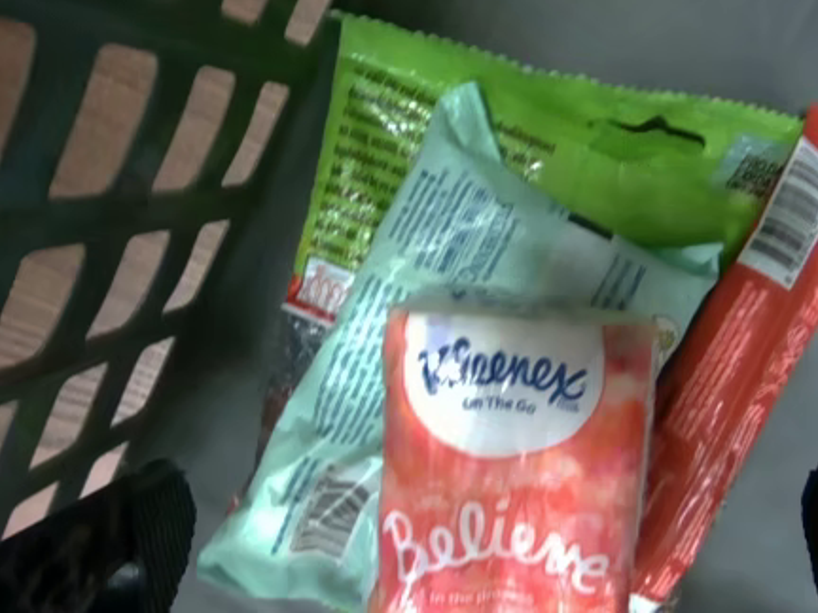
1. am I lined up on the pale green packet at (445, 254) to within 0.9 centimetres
No
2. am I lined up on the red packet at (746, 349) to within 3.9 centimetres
No
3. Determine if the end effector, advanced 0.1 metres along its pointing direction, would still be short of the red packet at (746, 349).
No
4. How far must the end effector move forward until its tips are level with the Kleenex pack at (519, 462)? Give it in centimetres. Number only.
1.0
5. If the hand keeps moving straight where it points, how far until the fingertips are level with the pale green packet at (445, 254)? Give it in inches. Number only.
2.2
